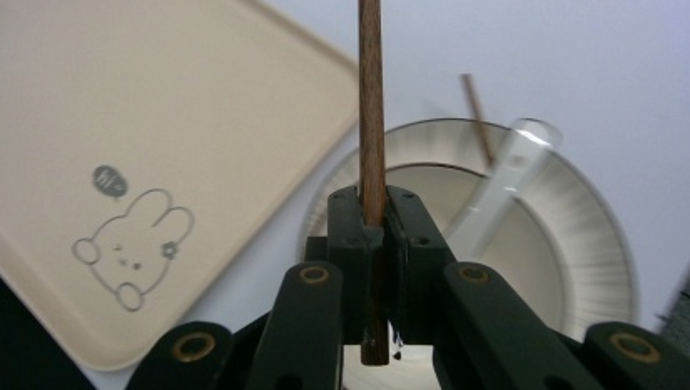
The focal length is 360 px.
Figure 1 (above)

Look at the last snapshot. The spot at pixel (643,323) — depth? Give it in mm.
218 mm

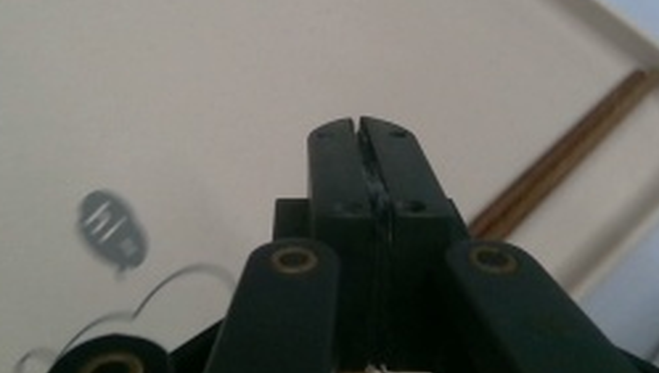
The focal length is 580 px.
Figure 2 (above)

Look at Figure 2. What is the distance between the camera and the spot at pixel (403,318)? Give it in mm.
80 mm

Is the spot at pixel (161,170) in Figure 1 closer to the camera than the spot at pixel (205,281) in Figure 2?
no

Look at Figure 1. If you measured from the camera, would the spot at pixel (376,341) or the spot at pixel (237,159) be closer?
the spot at pixel (376,341)

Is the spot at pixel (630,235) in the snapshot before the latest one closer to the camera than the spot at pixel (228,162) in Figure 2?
no

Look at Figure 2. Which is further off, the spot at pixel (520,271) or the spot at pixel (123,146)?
the spot at pixel (123,146)

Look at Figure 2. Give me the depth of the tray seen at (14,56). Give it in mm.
224 mm

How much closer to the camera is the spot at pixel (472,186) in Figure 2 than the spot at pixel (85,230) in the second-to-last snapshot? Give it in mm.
52 mm

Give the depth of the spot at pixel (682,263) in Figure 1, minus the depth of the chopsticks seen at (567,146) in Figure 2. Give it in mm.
31 mm

